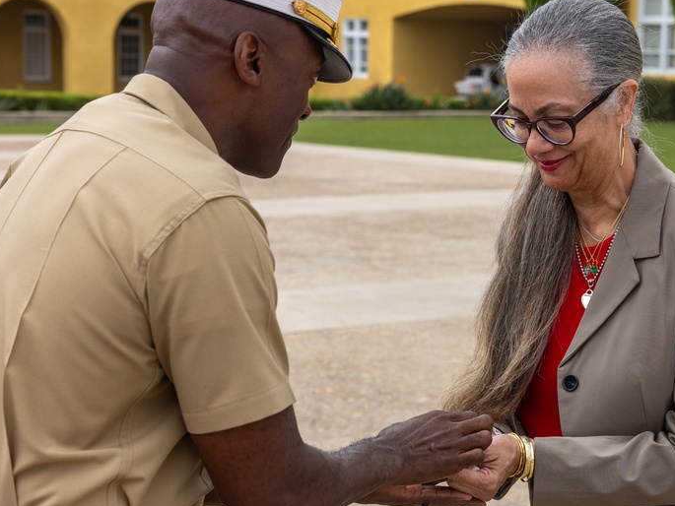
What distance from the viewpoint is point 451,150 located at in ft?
76.8

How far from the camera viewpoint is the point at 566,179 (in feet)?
8.51

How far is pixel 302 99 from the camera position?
6.81 feet

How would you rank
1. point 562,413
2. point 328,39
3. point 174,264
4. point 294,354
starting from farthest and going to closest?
point 294,354 → point 562,413 → point 328,39 → point 174,264

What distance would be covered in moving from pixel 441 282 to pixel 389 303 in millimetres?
947

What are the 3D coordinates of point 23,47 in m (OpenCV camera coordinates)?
(-11.08, -7.24, 44.42)

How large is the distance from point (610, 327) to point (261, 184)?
1444cm

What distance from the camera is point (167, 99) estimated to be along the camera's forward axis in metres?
1.93

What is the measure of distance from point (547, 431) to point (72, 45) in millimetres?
39515

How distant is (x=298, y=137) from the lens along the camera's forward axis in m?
26.4

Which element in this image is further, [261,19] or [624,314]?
[624,314]

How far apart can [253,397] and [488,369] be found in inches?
39.6

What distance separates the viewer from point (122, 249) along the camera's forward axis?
174cm

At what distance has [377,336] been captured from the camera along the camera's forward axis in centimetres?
783

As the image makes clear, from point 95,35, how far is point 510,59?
131 ft

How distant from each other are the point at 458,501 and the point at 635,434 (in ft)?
1.30

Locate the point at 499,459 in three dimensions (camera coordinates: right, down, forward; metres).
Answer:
(0.32, 0.41, 2.47)

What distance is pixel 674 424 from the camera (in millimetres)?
2377

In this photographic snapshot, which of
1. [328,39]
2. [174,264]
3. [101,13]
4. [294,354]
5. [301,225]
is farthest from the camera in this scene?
[101,13]

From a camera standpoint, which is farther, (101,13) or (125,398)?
(101,13)

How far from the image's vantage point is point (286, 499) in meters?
1.88

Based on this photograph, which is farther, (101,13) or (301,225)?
(101,13)

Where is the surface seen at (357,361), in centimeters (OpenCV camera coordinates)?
(11, 62, 717)
